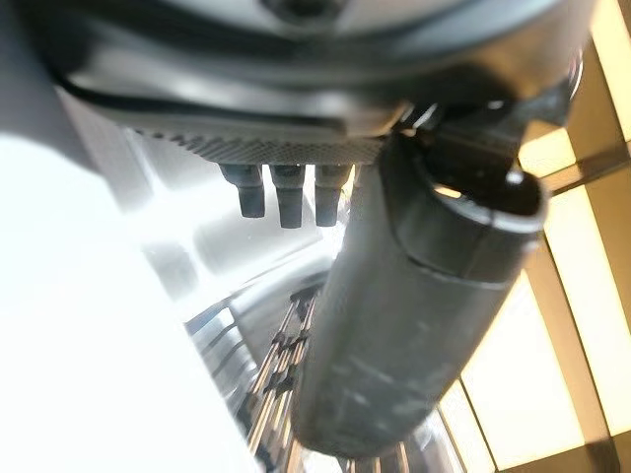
<question>How far into the scene is the point at column 460, row 264, counting from the camera? Reply in plain English.</question>
<answer>The camera is separated from the point at column 460, row 264 by 0.050 m.</answer>
<question>what is distance between the point at column 460, row 264 and the point at column 77, row 161
Reply in plain English.</question>
<answer>The Euclidean distance from the point at column 460, row 264 to the point at column 77, row 161 measures 0.086 m.</answer>
<question>I want to know how far the point at column 291, row 159 is from the camera. Reply in plain English.</question>
<answer>The estimated depth of the point at column 291, row 159 from the camera is 0.089 m.</answer>
<question>Compute the norm of the vector from the point at column 92, row 328 to the point at column 58, row 350. Reply in plain English.</question>
<answer>The vector from the point at column 92, row 328 to the point at column 58, row 350 has a length of 0.010 m.</answer>
<question>How far away does the point at column 77, row 161 sit from the point where this was shot? Reply in plain English.</question>
<answer>The z-distance from the camera to the point at column 77, row 161 is 0.070 m.</answer>
<question>Please give distance of the point at column 378, row 172 from the point at column 325, row 433. Reply in plain English.</question>
<answer>The point at column 325, row 433 lies at a distance from the point at column 378, row 172 of about 0.067 m.</answer>
<question>I need to know which of the point at column 325, row 433 and the point at column 58, row 350 is farther from the camera. Reply in plain English.</question>
<answer>Between the point at column 325, row 433 and the point at column 58, row 350, the object deeper in the scene is the point at column 325, row 433.</answer>
<question>Is the point at column 92, row 328 more distant from the camera than 0.17 m? Answer yes or no.</question>
<answer>No.</answer>
